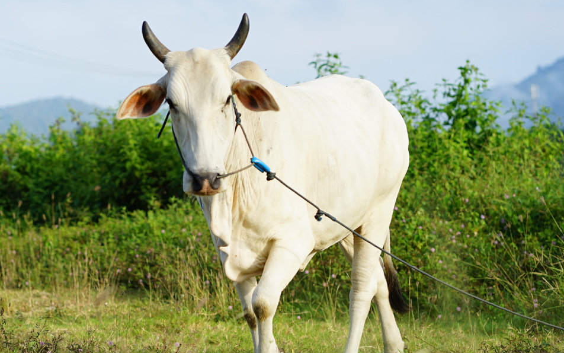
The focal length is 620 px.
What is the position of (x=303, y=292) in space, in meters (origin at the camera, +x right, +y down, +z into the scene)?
(0.21, 1.19, 6.43)

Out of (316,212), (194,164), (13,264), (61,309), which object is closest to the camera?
(194,164)

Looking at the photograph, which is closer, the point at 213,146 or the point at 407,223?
the point at 213,146

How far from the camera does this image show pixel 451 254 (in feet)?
20.6

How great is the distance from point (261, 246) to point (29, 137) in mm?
9241

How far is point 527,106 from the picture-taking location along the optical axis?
951 centimetres

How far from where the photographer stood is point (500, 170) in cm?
781

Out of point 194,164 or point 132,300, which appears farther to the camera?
point 132,300

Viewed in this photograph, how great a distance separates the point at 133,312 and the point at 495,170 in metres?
4.63

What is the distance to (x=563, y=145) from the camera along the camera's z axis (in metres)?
8.58

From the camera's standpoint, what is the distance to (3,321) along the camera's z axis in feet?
13.7

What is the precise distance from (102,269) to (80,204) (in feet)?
9.69

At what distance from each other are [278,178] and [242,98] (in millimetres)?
493

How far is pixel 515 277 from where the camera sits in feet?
19.9

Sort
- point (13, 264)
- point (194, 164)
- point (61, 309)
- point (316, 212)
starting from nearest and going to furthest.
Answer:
point (194, 164) < point (316, 212) < point (61, 309) < point (13, 264)

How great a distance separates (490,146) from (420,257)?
2.56 metres

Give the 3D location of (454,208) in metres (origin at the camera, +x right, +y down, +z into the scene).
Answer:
(1.86, 0.35, 6.86)

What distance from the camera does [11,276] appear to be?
738cm

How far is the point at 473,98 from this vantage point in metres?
8.83

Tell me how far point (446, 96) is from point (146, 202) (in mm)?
4755

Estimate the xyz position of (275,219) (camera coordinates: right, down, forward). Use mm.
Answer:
(-39, 244, 3521)

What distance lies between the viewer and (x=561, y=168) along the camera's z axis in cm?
804

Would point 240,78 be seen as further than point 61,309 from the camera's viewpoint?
No
